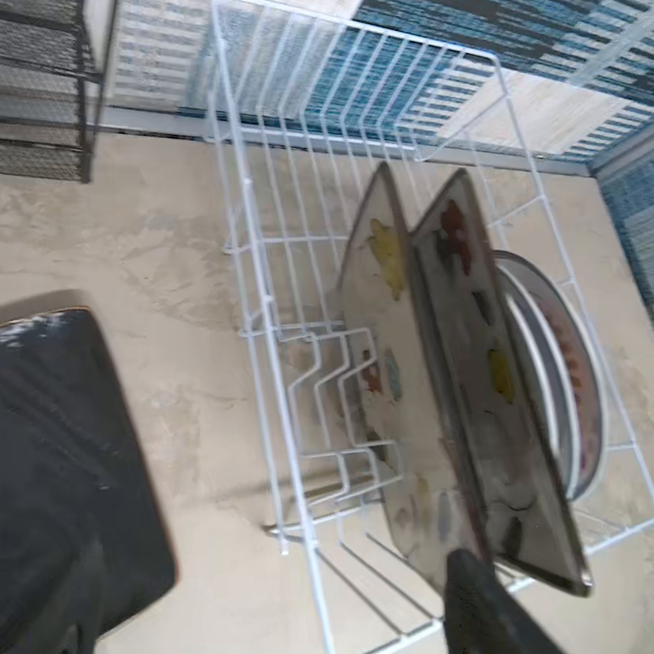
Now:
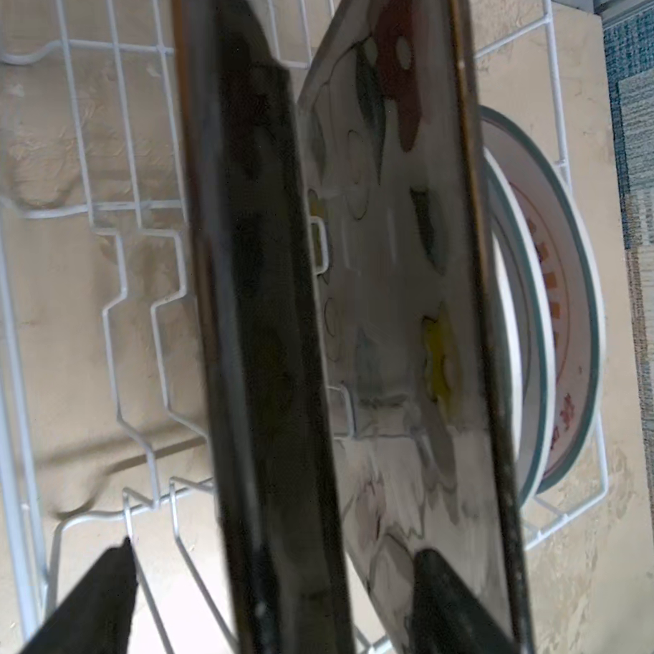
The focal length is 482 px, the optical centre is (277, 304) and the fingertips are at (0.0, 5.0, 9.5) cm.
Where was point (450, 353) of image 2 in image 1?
[504, 364]
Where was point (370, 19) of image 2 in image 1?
[442, 222]
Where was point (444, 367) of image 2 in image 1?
[502, 372]
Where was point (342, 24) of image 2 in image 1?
[426, 222]
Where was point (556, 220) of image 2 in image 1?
[558, 309]
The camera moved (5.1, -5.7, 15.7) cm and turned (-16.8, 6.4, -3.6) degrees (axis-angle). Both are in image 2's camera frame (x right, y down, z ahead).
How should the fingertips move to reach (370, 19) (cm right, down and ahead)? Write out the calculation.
Same point in image 1: (442, 222)
Lens distortion: small
Without the rotation = (442, 222) rotated by (16.8, -6.4, 3.6) degrees = (406, 80)
Disparity in y = 80 - 19 = 61 px
Pixels from centre = 80 - 304 = -224 px
Depth = (focal length · move down - pixels from centre · move ahead) / disparity = (482 · (-5.7) - (-224) · 15.7) / 61 = (-2747.4 - (-3516.8)) / 61 = 769.4 / 61 = 12.6 cm
Right of the camera ≈ 2.5 cm
Down from the camera ≈ -7.0 cm
From the fingertips = (right, down, depth) - fingertips = (2.5, -7.0, 12.6) - (0.0, 5.0, 9.5) = (2.5, -12.0, 3.1) cm
Between the fingers? no
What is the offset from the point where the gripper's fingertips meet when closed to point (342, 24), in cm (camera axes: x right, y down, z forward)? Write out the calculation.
Same point in image 1: (426, 222)
Lens distortion: small, but non-square pixels can throw off triangulation
Estimated depth ≈ 14.9 cm
Right of the camera ≈ 2.0 cm
Down from the camera ≈ -8.1 cm
From the fingertips = (right, down, depth) - fingertips = (2.0, -8.1, 14.9) - (0.0, 5.0, 9.5) = (2.0, -13.1, 5.4) cm
Between the fingers? no
